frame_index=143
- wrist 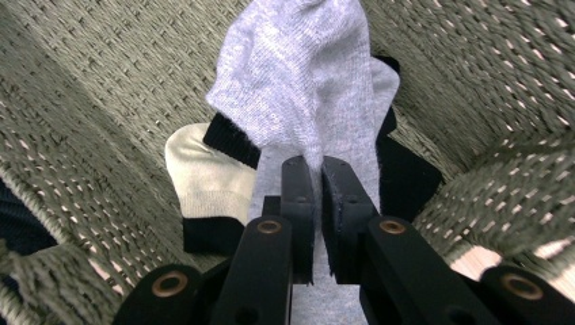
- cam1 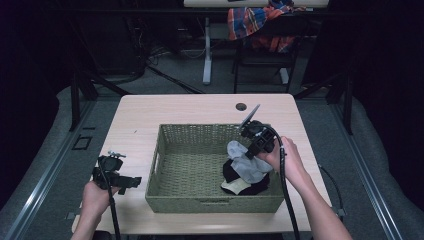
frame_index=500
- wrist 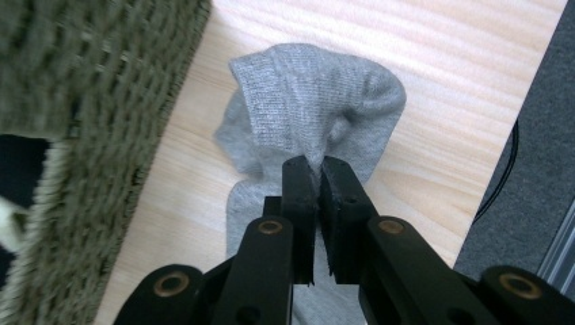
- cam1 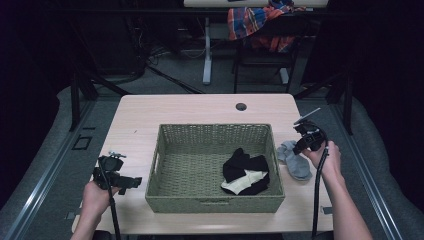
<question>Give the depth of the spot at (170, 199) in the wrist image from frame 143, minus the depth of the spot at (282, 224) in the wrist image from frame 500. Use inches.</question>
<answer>6.1 in</answer>
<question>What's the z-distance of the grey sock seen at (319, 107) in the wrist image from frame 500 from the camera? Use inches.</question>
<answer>4.3 in</answer>
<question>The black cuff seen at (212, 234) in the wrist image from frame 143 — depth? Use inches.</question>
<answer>8.3 in</answer>
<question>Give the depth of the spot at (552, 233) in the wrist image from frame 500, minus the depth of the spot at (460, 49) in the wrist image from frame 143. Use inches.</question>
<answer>23.6 in</answer>
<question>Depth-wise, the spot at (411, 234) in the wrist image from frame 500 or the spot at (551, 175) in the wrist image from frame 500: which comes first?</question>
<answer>The spot at (411, 234) in the wrist image from frame 500</answer>
